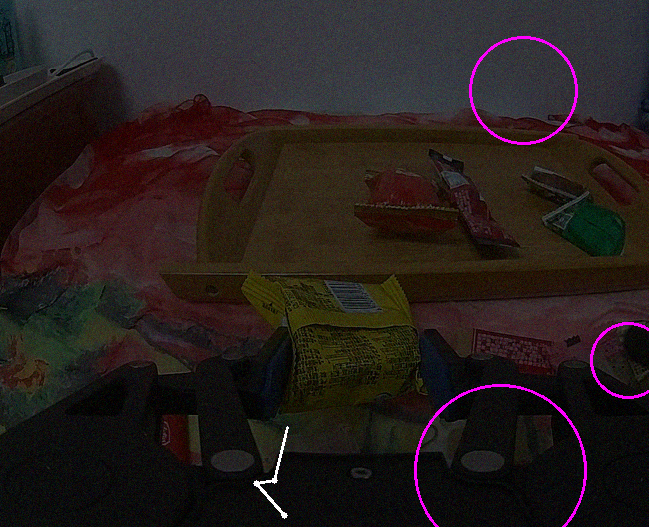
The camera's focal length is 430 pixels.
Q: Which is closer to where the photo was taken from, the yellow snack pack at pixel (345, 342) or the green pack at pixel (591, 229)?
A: yellow snack pack
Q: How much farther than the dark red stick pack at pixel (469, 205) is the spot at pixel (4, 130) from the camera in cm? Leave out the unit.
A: 7
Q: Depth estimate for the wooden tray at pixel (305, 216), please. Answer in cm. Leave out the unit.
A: 32
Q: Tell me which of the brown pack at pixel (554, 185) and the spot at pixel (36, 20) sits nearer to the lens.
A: brown pack at pixel (554, 185)
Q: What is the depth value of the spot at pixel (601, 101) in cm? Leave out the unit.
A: 60
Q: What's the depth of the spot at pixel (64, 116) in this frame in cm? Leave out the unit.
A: 49
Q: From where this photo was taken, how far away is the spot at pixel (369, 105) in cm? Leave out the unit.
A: 65
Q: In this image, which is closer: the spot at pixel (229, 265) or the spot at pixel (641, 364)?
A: spot at pixel (641, 364)
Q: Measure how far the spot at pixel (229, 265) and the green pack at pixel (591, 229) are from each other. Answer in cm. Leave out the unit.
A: 25
